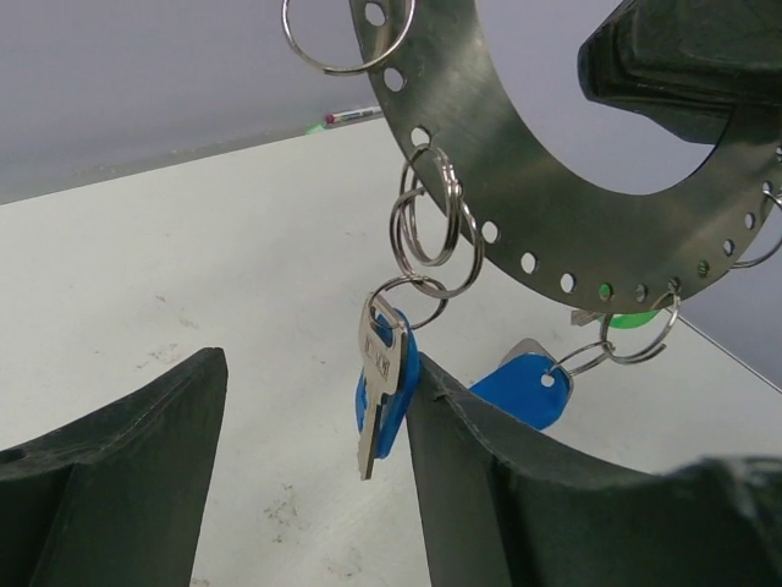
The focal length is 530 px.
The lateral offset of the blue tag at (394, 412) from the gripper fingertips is 2.1 centimetres right.
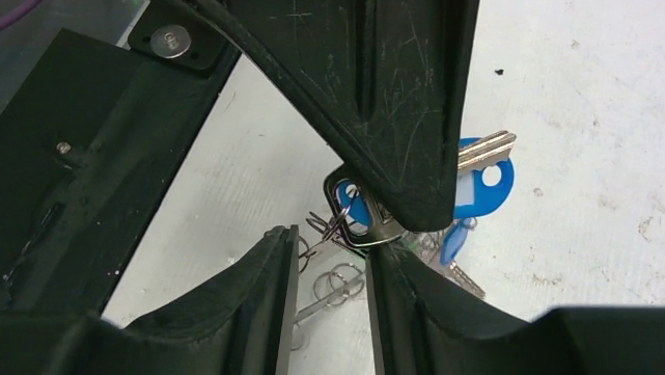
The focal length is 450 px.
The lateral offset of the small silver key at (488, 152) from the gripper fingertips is 4.3 centimetres right.
